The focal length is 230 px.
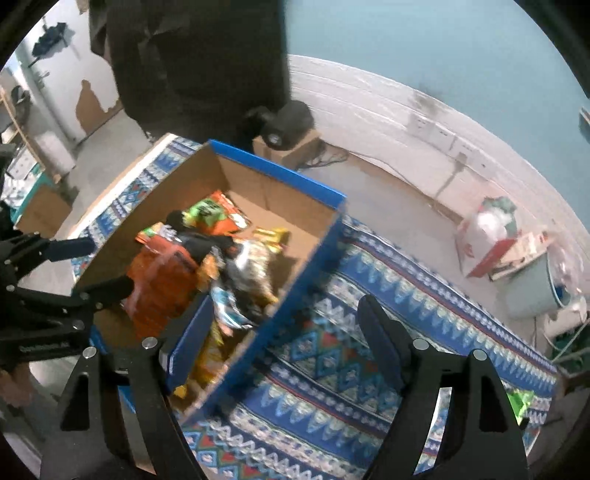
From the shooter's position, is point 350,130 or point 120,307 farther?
point 350,130

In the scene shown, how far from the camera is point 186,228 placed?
0.234 metres

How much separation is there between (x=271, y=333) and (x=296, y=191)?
0.168m

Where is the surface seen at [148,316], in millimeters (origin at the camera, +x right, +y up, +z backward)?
(-146, -83, -201)

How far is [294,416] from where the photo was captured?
0.693 feet

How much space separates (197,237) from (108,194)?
408 millimetres

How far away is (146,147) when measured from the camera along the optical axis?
45.50 inches

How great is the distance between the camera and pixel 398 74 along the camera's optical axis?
0.503m

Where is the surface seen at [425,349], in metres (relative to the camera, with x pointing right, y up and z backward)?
(0.052, -0.041, -0.066)

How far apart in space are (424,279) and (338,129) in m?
0.758

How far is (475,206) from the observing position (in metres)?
0.631

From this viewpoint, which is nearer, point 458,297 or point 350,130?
point 458,297

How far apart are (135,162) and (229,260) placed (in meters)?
0.476

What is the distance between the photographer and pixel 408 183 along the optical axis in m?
0.808

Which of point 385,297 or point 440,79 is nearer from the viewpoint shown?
point 385,297

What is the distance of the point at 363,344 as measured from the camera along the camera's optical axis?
254 millimetres

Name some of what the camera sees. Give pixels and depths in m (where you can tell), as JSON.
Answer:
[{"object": "orange bag", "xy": [162, 281], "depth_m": 0.200}, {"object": "blue patterned cloth", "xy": [341, 314], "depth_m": 0.265}, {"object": "black bag", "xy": [240, 292], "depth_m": 0.184}, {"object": "green snack bag", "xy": [520, 403]}, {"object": "grey bin", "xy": [531, 288]}]

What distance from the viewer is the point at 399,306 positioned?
272 mm
